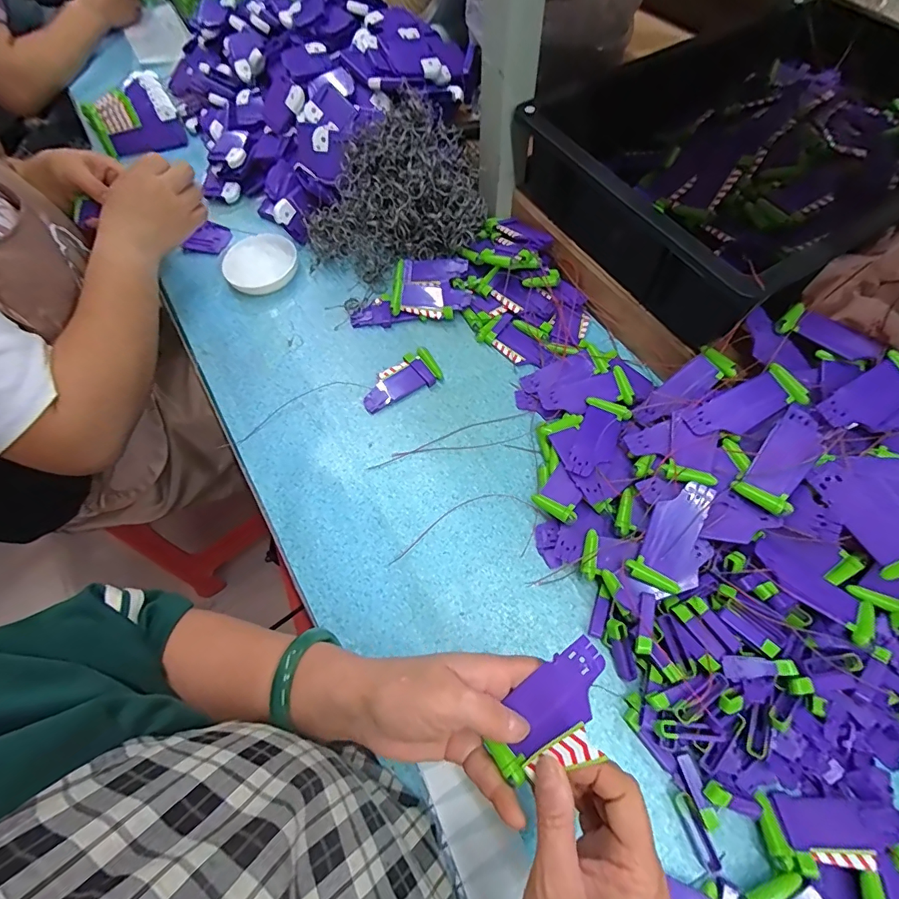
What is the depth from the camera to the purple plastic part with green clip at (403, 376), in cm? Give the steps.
Edge pixels: (362, 402), (437, 363)
Actual size across the line of sight: about 9.2 cm
Size in pixels = sqrt((437 - 362)^2 + (402 - 363)^2) = 85 px
Focal length: about 450 px
Depth = focal length * actual size / size in pixels = 450 * 9.2 / 85 = 48.7 cm
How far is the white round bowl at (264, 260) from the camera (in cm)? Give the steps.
Edge pixels: (220, 264), (297, 264)
Actual size across the line of sight: about 9.9 cm
Size in pixels = 297 - 220 = 77 px
Depth = focal length * actual size / size in pixels = 450 * 9.9 / 77 = 57.9 cm
